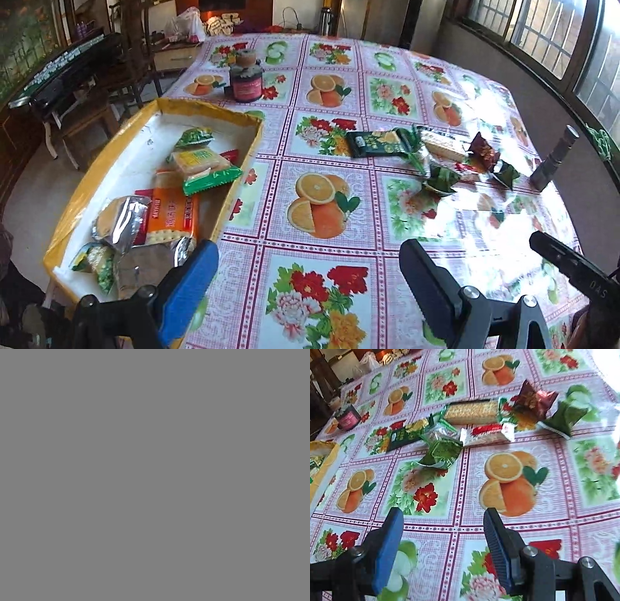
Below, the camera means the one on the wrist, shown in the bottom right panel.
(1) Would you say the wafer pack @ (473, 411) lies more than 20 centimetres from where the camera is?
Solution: Yes.
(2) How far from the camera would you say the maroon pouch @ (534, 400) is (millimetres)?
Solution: Somewhere near 265 millimetres.
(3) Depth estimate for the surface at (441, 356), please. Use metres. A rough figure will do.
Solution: Roughly 0.44 metres.
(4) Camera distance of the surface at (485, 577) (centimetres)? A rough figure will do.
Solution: Depth: 17 centimetres.
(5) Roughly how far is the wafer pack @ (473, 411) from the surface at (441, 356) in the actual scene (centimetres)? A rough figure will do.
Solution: I'd say 25 centimetres.
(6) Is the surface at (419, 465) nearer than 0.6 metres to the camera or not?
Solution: Yes.
